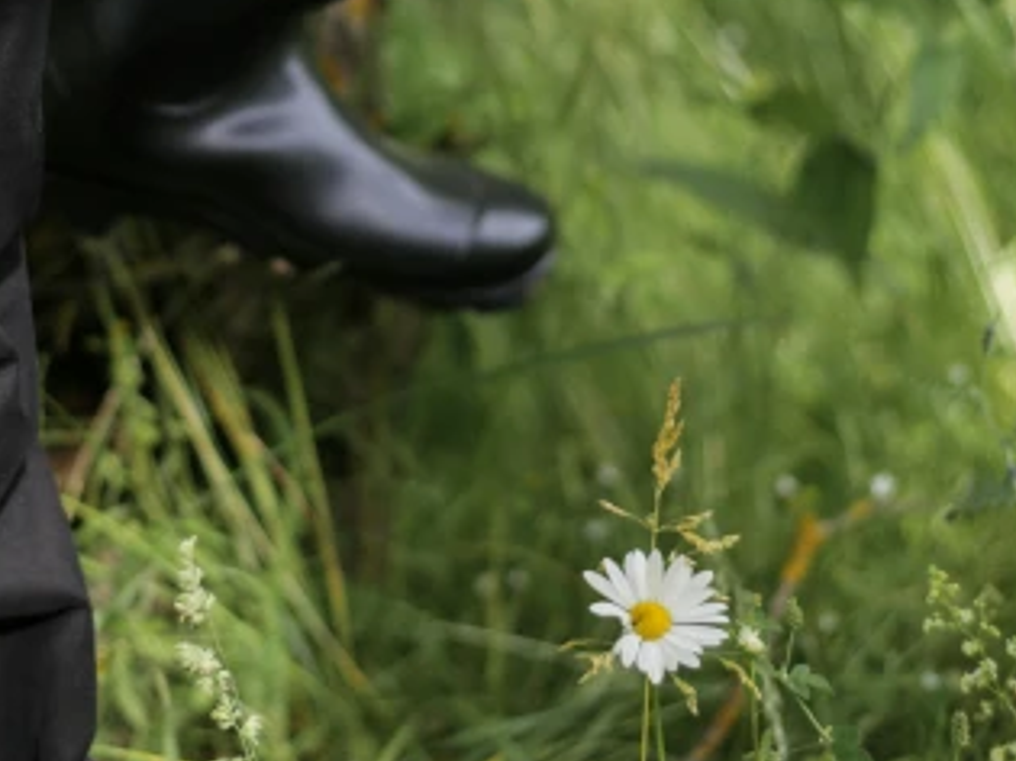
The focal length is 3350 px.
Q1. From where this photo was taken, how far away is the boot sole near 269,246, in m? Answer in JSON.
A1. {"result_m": 1.653}

